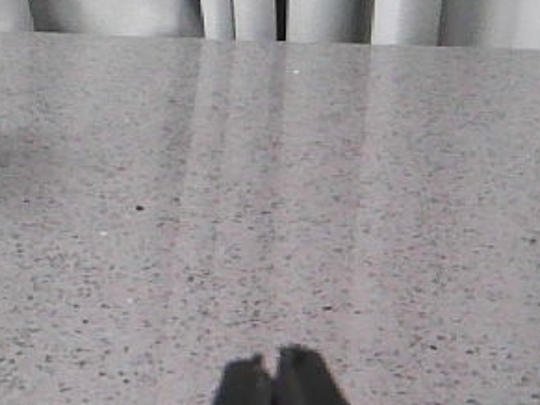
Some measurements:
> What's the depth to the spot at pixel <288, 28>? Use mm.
628 millimeters
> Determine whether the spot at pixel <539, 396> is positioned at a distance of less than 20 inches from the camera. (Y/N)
Y
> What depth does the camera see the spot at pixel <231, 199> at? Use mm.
380 millimeters
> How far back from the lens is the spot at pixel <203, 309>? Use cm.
30.4 centimeters
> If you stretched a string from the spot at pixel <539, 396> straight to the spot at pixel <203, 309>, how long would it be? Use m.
0.109 meters
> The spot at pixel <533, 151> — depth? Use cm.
43.8 centimeters
